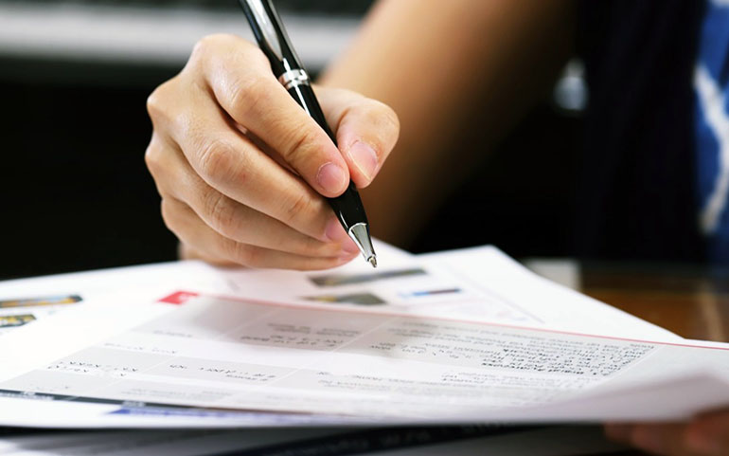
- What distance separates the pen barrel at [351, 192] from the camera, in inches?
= 17.7
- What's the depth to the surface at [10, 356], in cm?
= 42.2
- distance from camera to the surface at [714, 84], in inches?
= 26.2
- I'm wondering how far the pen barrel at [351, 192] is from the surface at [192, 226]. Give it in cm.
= 9.0
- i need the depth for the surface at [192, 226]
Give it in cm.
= 50.6
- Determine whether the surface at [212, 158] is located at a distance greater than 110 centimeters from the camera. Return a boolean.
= False
